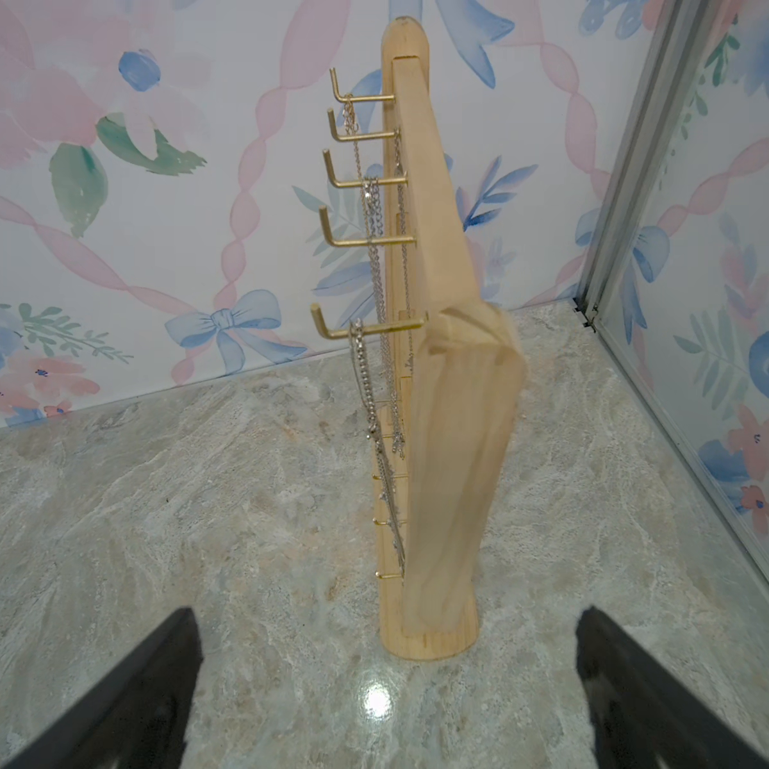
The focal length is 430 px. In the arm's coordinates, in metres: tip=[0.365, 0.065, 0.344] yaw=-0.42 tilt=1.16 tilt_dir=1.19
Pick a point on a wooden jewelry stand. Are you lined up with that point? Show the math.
Wooden jewelry stand: at (461, 382)
Where the gripper would land if lowered vertically: (433, 734)
Error right in the image ~ 0.017 m
Error up in the image ~ 0.045 m
Image right, in the arm's axes = (cos(yaw), sin(yaw)) = (cos(-0.42), sin(-0.42)) = (0.913, -0.408)
Image up, in the arm's axes = (-sin(yaw), cos(yaw)) = (0.408, 0.913)
Move = error right * image right + error up * image up = 0.017 * (0.913, -0.408) + 0.045 * (0.408, 0.913) = (0.034, 0.034) m
Goal = tip + move = (0.365, 0.065) + (0.034, 0.034) = (0.399, 0.099) m
Distance to move = sqrt(0.034**2 + 0.034**2) = 0.048 m
Lined up (within 0.02 m)? 0.048 >= 0.02, so no
